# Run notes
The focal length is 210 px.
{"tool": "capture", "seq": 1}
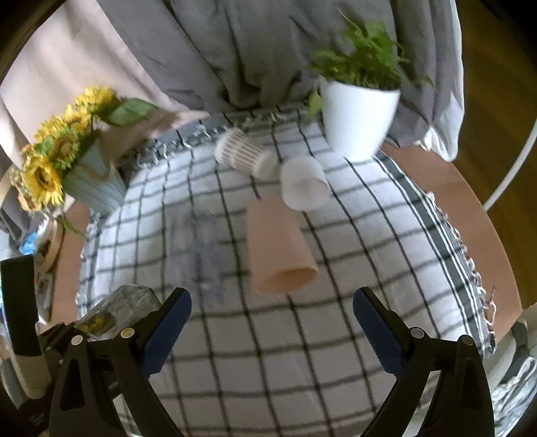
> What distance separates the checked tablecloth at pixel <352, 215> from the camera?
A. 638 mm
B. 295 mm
B
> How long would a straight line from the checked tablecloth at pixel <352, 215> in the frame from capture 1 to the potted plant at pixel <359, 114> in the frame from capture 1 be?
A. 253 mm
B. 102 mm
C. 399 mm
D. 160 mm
D
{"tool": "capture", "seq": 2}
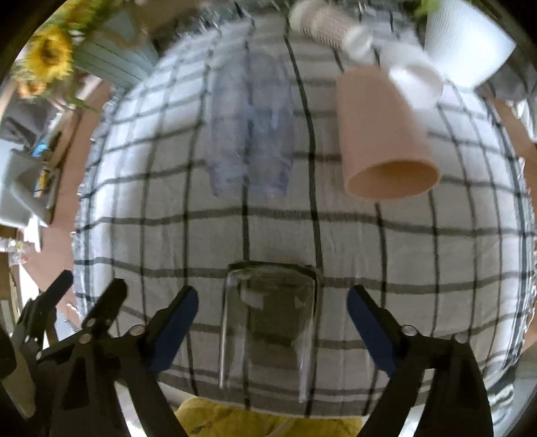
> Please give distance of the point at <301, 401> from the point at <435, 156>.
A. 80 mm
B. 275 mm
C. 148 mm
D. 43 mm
B
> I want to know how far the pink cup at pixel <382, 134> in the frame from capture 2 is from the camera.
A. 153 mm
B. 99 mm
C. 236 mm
B
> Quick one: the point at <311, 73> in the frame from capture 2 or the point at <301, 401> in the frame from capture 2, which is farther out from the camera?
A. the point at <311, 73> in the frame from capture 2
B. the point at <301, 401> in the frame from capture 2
A
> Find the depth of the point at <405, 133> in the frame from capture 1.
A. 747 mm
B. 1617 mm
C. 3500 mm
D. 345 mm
D
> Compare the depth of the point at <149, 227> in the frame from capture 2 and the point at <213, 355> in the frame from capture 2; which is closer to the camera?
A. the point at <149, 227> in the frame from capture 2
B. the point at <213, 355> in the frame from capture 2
B
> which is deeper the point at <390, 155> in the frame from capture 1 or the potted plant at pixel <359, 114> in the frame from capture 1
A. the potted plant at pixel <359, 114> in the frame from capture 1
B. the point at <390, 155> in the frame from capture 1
B
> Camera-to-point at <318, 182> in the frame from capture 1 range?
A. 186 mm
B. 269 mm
B
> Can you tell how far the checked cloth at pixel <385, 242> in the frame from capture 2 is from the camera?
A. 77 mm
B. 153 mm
B
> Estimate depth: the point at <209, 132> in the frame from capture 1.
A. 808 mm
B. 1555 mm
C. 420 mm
C
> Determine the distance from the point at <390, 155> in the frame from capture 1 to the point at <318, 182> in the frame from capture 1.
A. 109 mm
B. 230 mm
B
